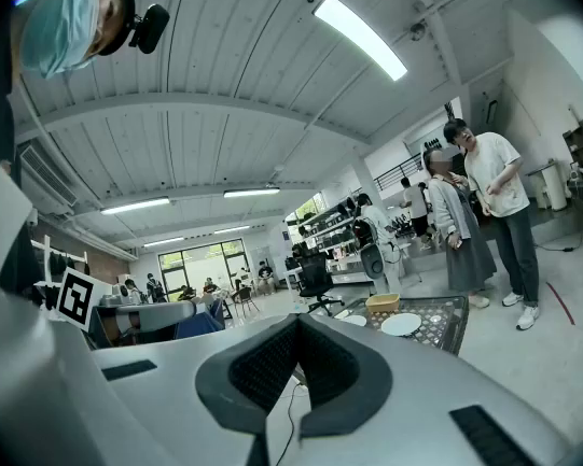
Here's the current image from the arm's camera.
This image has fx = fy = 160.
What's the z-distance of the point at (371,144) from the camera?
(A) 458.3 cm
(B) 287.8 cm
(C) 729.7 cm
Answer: (B) 287.8 cm
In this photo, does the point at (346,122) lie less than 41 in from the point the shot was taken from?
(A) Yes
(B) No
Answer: (B) No
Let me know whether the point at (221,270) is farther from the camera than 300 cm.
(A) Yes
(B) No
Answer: (A) Yes
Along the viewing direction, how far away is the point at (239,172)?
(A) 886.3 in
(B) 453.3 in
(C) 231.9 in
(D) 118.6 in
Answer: (D) 118.6 in
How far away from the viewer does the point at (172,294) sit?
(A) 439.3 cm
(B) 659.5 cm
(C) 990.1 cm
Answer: (A) 439.3 cm
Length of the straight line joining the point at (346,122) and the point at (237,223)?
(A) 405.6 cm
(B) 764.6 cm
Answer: (A) 405.6 cm
